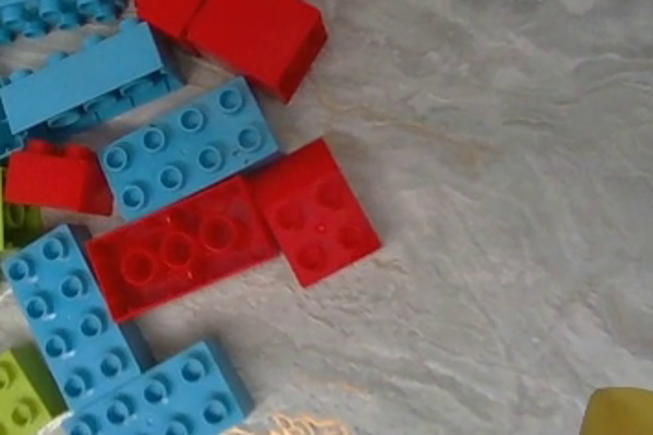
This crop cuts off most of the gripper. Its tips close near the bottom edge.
distance gripper fingertips→the blue brick near (154,421), in inches?
roughly 6.9 inches
distance gripper fingertips→the blue lego near (200,144), in inches?
roughly 7.0 inches
